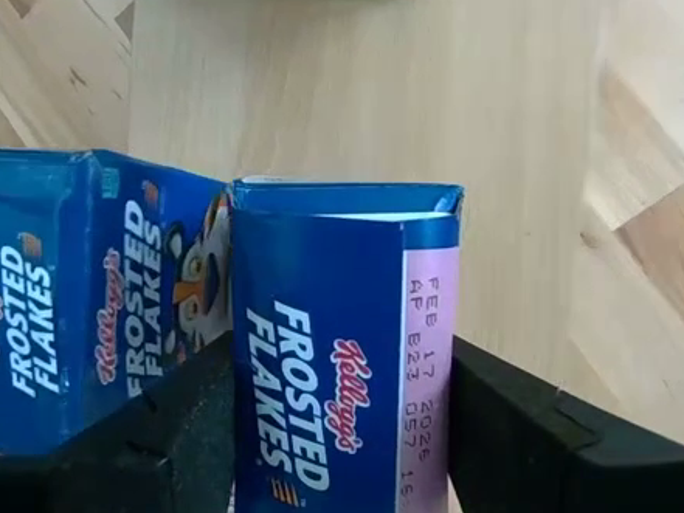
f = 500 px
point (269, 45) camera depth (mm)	217
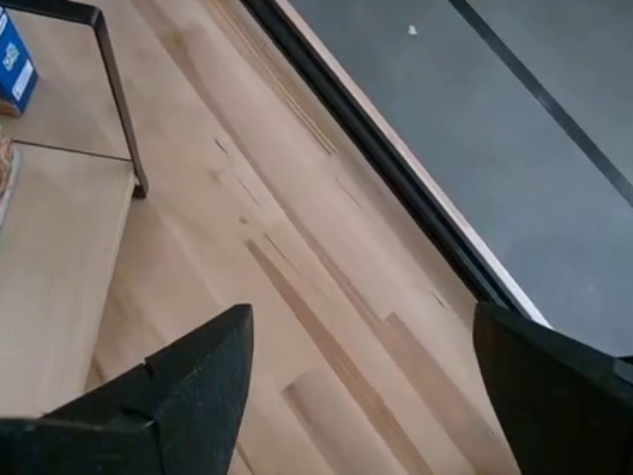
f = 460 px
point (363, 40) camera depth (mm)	1598
